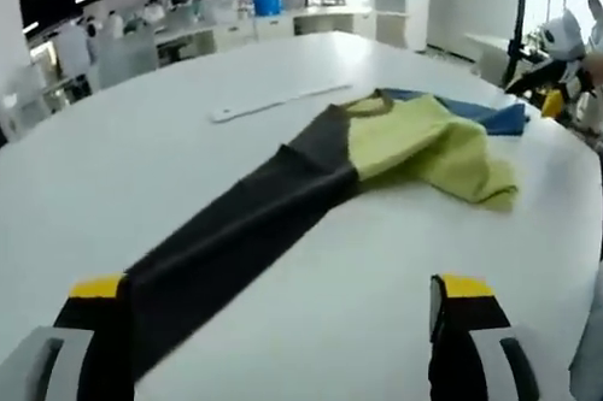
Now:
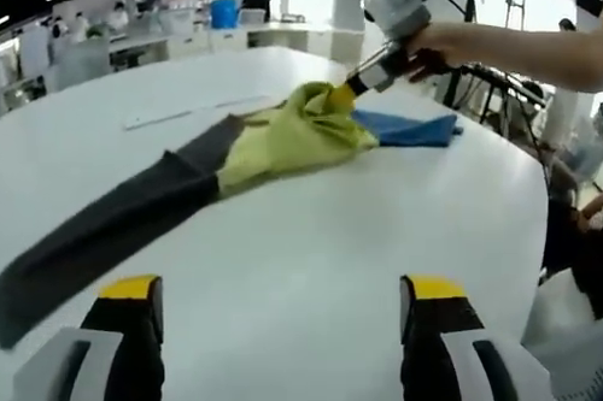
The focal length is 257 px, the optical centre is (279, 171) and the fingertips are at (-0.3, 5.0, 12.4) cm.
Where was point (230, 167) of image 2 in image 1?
[359, 161]
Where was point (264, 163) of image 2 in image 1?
[388, 155]
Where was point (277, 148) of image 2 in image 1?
[394, 140]
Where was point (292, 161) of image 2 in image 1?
[411, 154]
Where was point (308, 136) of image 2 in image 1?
[414, 127]
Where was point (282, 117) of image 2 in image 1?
[383, 107]
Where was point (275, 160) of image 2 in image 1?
[397, 152]
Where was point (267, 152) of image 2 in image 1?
[385, 144]
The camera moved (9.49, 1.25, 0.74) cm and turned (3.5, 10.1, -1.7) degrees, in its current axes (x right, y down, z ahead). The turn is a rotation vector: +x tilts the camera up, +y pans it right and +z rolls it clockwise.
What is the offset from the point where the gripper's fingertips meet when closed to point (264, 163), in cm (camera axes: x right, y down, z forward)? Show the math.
In image 1: (388, 155)
Lens distortion: too large to triangulate
Estimated depth ≈ 29.2 cm
Right of the camera = (x - centre x) · depth / focal length = (264 - 279) · 29.2 / 257 = -1.7 cm
Down from the camera = (y - centre y) · depth / focal length = (163 - 171) · 29.2 / 257 = -0.9 cm
Offset = (right, down, depth) - fingertips = (-1.7, -0.9, 29.2) - (-0.3, 5.0, 12.4) = (-1.4, -5.9, 16.8) cm
If I closed now, would that point be between the fingertips? no
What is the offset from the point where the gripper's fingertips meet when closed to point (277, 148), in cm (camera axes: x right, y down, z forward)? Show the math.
In image 1: (394, 140)
Lens distortion: too large to triangulate
Estimated depth ≈ 30.6 cm
Right of the camera = (x - centre x) · depth / focal length = (277 - 279) · 30.6 / 257 = -0.2 cm
Down from the camera = (y - centre y) · depth / focal length = (148 - 171) · 30.6 / 257 = -2.7 cm
Offset = (right, down, depth) - fingertips = (-0.2, -2.7, 30.6) - (-0.3, 5.0, 12.4) = (0.1, -7.7, 18.2) cm
If I closed now, would that point be between the fingertips? no
